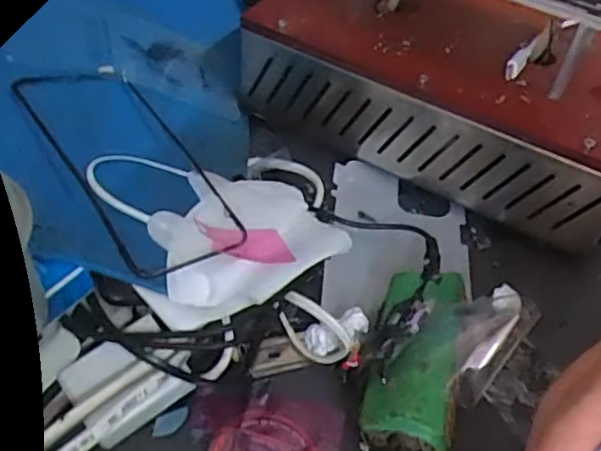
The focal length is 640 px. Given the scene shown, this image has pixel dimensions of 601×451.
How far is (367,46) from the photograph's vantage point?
404mm

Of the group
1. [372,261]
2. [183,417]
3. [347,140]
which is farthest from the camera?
[347,140]

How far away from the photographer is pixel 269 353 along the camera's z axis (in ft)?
1.12

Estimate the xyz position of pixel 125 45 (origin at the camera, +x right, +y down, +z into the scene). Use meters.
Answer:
(-0.115, -0.119, 0.418)

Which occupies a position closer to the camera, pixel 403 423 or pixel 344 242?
pixel 403 423

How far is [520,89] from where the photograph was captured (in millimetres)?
384

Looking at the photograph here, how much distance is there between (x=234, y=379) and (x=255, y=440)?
34mm

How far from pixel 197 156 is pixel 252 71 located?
98 millimetres

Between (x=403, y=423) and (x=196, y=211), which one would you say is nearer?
(x=403, y=423)

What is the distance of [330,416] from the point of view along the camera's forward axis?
0.31m

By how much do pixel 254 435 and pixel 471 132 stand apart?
0.21 m

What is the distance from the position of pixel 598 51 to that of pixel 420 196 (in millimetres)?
142

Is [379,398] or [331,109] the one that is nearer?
[379,398]

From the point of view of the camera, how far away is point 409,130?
1.319 ft

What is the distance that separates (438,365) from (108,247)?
0.546 feet

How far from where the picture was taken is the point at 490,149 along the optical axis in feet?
1.24

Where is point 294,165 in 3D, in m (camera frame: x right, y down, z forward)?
(-0.004, -0.041, 0.433)

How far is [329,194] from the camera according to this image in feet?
1.38

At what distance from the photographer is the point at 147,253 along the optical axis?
1.036 ft

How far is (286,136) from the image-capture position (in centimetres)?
46.4

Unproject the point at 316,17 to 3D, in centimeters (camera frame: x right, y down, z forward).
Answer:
(1.1, -14.0, 42.6)

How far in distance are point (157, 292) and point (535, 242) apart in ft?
0.79

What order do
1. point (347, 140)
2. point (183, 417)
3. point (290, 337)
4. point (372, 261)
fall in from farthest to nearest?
point (347, 140) > point (372, 261) > point (290, 337) > point (183, 417)
